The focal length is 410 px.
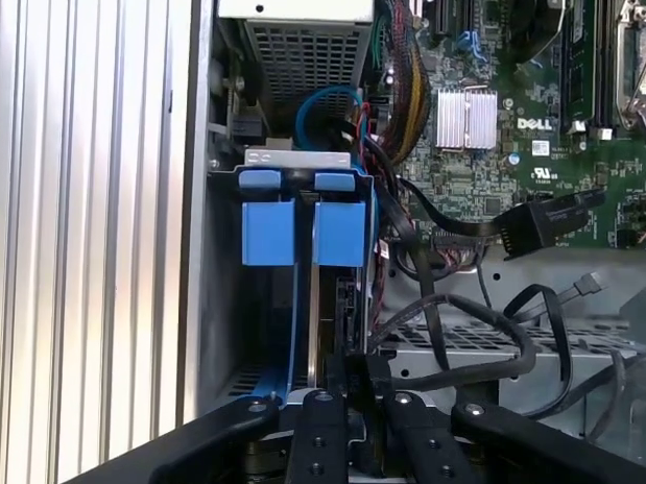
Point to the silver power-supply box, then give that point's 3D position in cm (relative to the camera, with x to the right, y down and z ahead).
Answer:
(301, 31), at (-0.9, -8.8, 17.3)

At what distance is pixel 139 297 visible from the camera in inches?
12.85

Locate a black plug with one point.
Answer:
(528,224)

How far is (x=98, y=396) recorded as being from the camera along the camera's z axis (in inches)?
12.76

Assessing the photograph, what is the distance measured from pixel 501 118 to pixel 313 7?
20.0 cm

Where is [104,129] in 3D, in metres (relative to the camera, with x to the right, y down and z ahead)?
(-0.176, -0.090, 0.330)

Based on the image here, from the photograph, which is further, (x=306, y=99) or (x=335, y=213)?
(x=306, y=99)

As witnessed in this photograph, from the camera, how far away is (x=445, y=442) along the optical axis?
8.9 cm

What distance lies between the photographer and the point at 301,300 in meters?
0.195

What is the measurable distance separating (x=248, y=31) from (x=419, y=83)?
10.2 centimetres

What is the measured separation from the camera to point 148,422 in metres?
0.324

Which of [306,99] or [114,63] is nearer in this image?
[306,99]

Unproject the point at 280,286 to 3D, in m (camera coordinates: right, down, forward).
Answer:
(-0.033, 0.034, 0.317)

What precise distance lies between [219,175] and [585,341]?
0.249m

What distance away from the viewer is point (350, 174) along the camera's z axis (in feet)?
0.570

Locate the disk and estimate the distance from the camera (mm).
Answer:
[337, 308], 176 mm

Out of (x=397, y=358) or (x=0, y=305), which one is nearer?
(x=397, y=358)

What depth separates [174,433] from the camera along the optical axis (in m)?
0.095

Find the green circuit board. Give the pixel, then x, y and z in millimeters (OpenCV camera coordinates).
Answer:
(487, 52), at (124, -142, 309)

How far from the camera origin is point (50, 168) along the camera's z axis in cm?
32.8

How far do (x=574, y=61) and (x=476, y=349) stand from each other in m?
0.224
